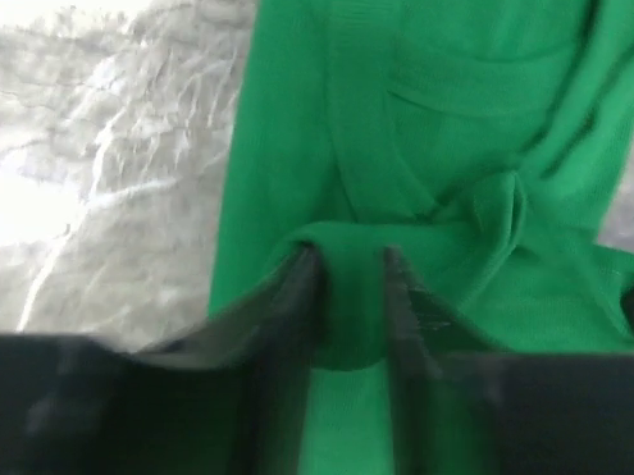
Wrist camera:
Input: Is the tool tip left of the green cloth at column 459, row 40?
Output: yep
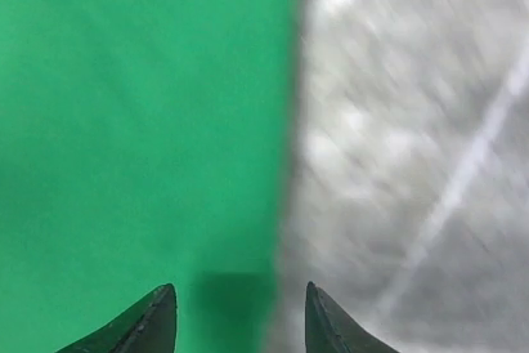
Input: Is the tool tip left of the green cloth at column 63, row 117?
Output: nope
